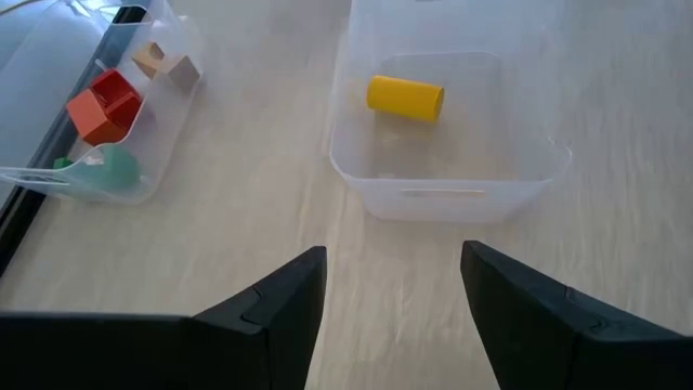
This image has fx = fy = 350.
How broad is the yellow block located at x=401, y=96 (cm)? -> 2.7 cm
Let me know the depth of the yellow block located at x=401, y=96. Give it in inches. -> 11.5 in
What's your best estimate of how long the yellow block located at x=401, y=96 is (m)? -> 0.062 m
